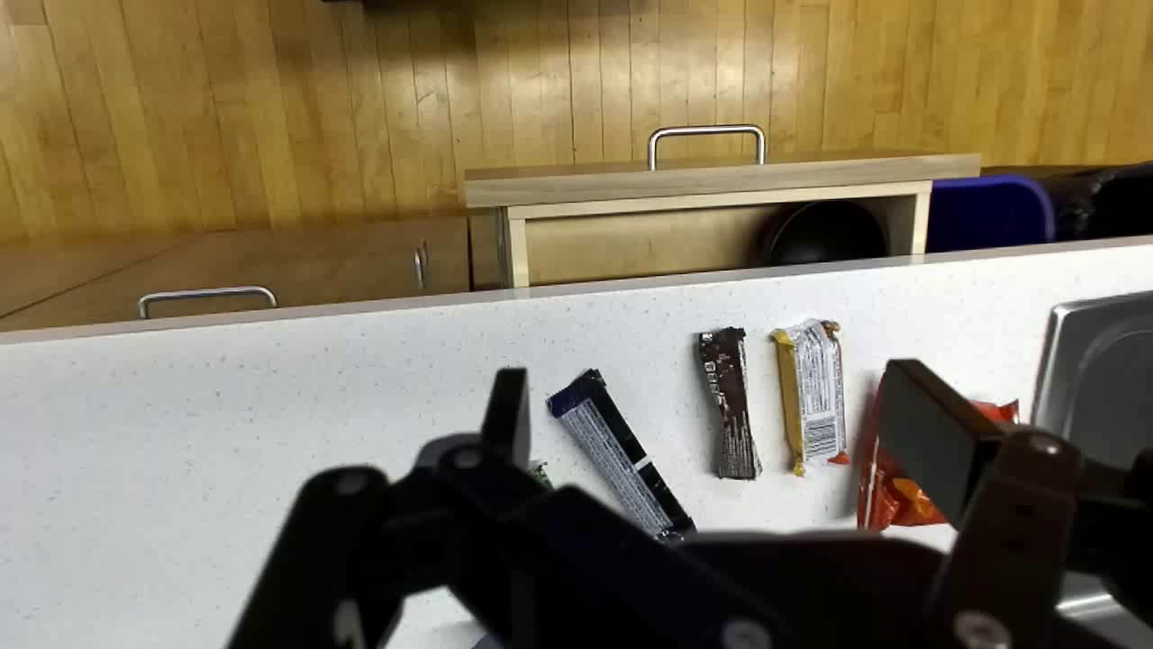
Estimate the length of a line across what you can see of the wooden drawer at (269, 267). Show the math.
Real size ~ 45.2 cm
Opposite edges: (85, 283), (466, 251)
Apparent size = sqrt((466 - 85)**2 + (283 - 251)**2) = 382 px
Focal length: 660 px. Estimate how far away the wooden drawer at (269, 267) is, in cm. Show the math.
Depth = focal length * real size / apparent size = 660 * 45.2 / 382 = 78.1 cm
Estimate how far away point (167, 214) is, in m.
1.223
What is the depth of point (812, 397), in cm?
52.3
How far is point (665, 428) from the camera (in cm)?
51.4
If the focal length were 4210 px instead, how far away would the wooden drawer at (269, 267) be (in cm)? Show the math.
Depth = focal length * real size / apparent size = 4210 * 45.2 / 382 = 498.1 cm
